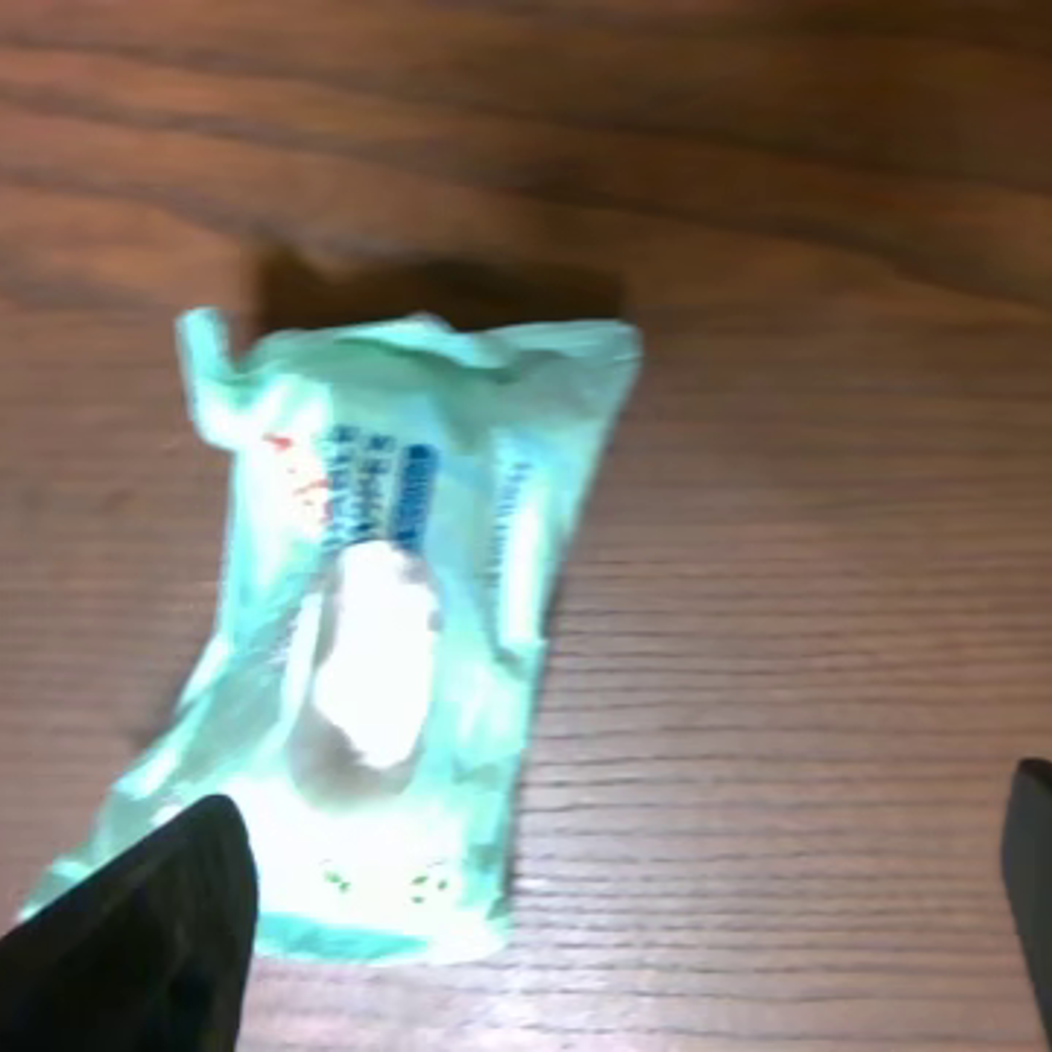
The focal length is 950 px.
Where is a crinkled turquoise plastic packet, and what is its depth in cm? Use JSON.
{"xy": [410, 428], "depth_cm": 14.4}
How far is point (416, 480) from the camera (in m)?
0.144
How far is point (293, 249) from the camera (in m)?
0.177
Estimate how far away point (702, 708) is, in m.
0.190
